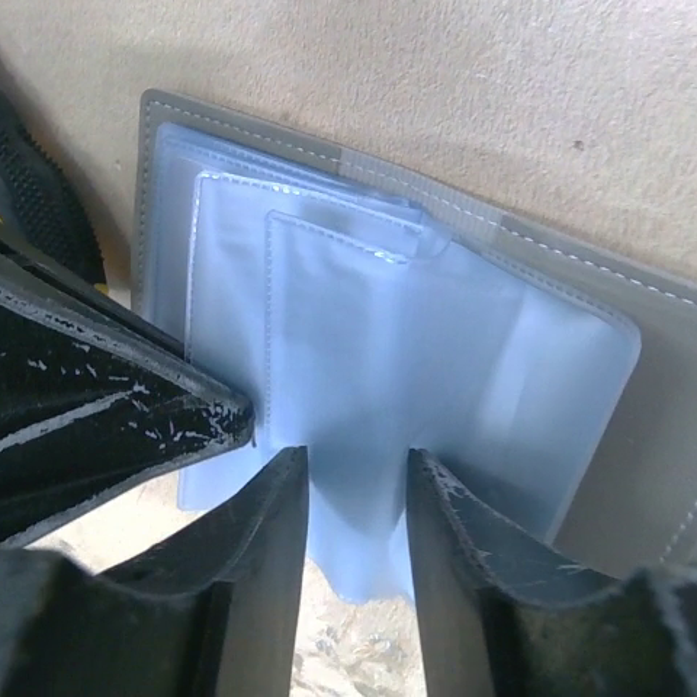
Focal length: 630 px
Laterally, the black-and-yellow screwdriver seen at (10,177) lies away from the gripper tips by 9.5 centimetres to the left.
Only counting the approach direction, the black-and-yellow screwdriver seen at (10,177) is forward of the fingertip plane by 7.1 centimetres.
